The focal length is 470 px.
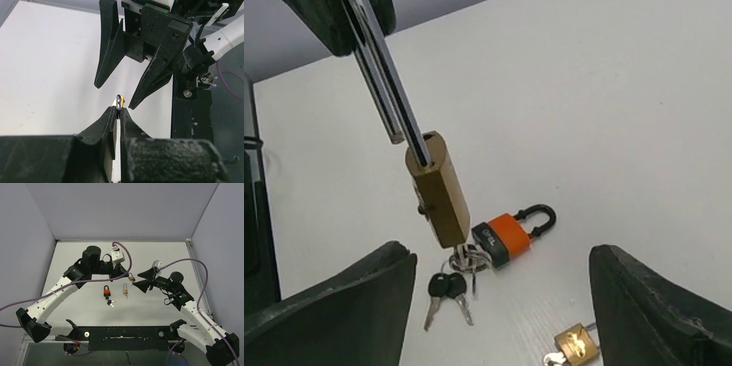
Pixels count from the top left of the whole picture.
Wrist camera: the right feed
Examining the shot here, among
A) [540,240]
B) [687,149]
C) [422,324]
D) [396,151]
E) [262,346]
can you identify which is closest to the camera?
[262,346]

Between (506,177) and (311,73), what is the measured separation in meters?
0.39

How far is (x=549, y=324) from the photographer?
15.75 inches

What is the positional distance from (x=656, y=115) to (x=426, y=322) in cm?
35.0

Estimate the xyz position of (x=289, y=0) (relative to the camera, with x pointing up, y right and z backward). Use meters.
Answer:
(0.049, -0.054, -0.129)

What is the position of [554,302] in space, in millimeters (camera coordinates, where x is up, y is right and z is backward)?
(-107, 60, -412)

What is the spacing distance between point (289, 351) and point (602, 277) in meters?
0.09

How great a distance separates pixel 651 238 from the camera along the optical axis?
437mm

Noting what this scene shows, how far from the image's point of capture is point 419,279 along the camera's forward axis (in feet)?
1.49

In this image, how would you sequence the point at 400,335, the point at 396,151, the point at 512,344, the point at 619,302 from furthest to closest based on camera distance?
the point at 396,151, the point at 512,344, the point at 400,335, the point at 619,302

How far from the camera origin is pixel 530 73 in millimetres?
632

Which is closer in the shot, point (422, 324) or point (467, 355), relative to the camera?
point (467, 355)

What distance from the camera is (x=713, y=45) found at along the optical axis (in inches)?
23.93

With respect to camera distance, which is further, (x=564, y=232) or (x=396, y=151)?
(x=396, y=151)

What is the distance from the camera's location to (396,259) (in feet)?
0.42

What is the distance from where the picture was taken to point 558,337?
38.0 centimetres

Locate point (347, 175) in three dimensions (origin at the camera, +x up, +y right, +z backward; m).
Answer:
(0.008, -0.167, -0.563)

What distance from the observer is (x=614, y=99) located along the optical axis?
0.57 meters

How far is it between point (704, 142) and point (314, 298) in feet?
1.63

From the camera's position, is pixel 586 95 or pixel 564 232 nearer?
pixel 564 232

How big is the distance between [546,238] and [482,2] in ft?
1.57

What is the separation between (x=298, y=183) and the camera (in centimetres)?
56.9

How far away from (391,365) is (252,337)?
5.9 centimetres
